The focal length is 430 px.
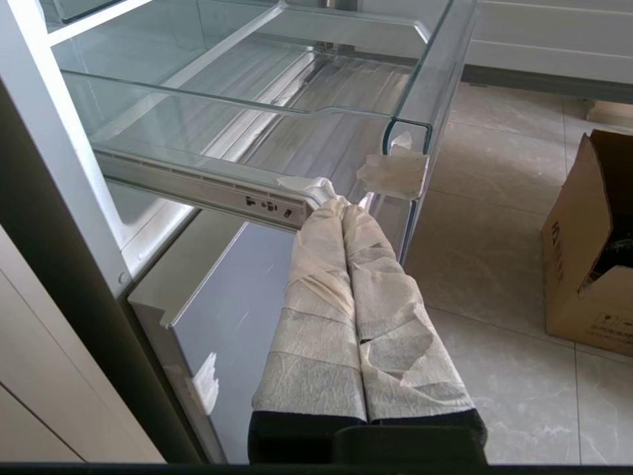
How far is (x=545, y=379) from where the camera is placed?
48.19 inches

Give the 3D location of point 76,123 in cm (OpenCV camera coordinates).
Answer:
(-17.4, -8.3, 30.8)

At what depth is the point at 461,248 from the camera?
160.0cm

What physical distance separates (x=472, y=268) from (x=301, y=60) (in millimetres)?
1078

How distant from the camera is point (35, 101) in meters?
0.272

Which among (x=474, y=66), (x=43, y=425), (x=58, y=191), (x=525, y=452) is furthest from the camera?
(x=525, y=452)

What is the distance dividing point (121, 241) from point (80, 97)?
0.126 metres

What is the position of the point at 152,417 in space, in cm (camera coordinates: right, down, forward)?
(-22.8, 25.0, 59.1)

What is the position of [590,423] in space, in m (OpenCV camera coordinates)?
(0.709, 0.483, 1.131)

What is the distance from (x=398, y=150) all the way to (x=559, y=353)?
1.271m

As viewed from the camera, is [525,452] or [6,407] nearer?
[6,407]

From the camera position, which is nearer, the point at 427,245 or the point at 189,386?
the point at 189,386

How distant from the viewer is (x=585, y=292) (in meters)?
1.151

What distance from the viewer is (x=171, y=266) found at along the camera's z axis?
432mm

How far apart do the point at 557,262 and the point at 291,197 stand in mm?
1320

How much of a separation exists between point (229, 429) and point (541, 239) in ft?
4.724

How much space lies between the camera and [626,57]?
62.3 cm

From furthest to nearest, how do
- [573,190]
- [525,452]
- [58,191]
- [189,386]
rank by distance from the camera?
[573,190], [525,452], [189,386], [58,191]

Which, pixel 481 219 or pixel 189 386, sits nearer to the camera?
pixel 189 386

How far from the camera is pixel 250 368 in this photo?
62.3 centimetres

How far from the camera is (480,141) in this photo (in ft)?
7.037

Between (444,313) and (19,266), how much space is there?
126.0 centimetres

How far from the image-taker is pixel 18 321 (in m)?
0.327
